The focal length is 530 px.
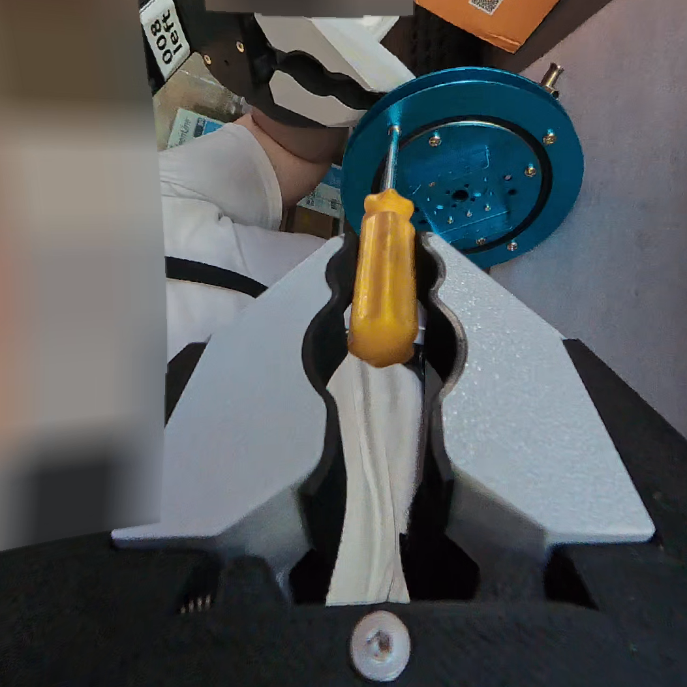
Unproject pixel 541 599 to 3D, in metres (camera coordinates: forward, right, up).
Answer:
(0.060, 0.022, -0.027)

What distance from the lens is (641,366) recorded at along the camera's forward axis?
20.7 cm

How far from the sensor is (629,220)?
22.4cm

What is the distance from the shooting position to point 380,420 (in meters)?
0.376

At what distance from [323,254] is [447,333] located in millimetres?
38

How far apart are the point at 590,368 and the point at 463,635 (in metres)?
0.051

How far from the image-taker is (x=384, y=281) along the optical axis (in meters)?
0.130

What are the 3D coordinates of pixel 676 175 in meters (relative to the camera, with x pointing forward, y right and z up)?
(0.205, 0.143, 0.073)

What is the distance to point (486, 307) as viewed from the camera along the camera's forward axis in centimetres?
10.1

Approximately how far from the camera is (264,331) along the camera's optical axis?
99 millimetres

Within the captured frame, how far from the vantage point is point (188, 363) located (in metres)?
0.094

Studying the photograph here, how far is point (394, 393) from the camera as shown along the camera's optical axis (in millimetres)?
380

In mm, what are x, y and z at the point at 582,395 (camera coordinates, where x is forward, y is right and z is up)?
(81, 38, -8)

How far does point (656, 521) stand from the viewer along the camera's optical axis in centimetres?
6.5
